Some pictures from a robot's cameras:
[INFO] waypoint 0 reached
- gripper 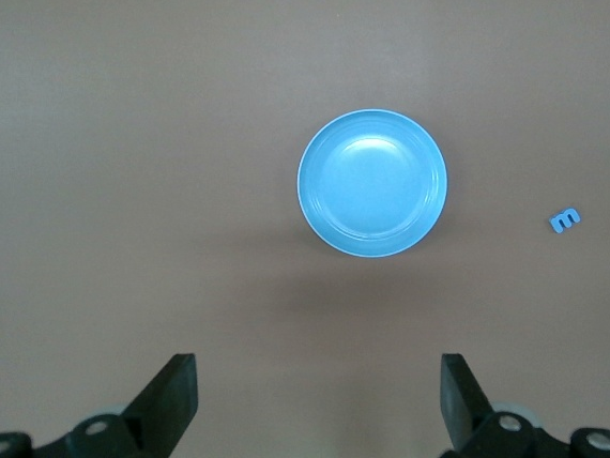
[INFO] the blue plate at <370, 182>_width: 19.7 cm.
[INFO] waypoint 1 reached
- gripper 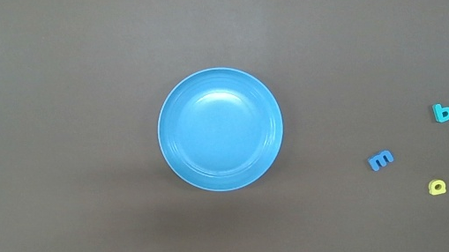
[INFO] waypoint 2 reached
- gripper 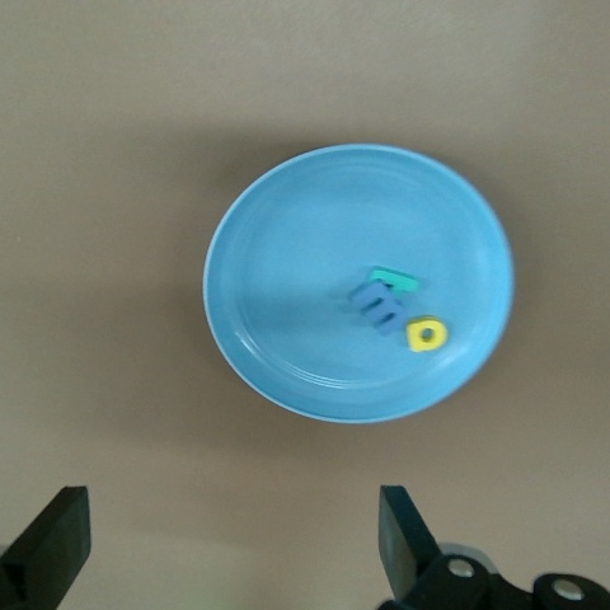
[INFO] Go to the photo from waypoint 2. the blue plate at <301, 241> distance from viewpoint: 32.7 cm.
